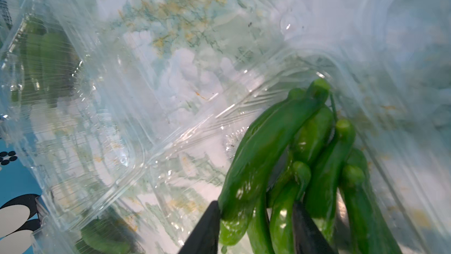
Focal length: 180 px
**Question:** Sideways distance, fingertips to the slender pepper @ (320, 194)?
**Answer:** Right: 4 cm

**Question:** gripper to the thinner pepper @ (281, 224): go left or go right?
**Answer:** Right

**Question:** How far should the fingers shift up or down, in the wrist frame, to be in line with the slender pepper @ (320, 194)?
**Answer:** Up: 1 cm

